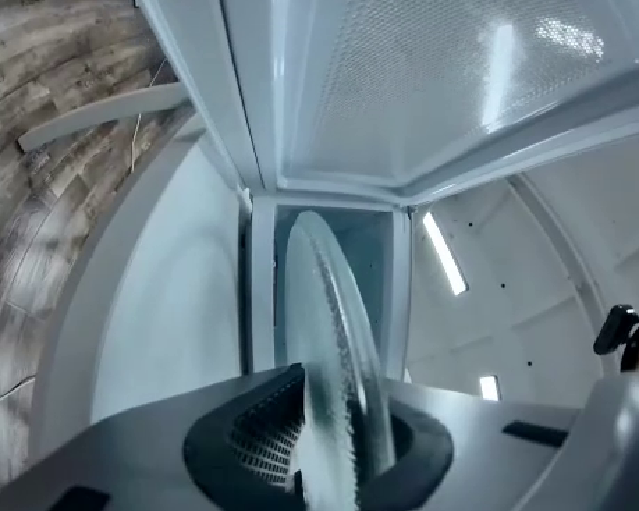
* **pixel (508, 248) z-depth (meters):** 2.112
* **estimated depth of pixel (249, 366) (meters):** 0.265
* **which nearer pixel (458, 354) or pixel (405, 231):** pixel (405, 231)
* **camera range to pixel (210, 203) (meters):** 0.164
* **depth reading for pixel (196, 371) (meters):** 0.132
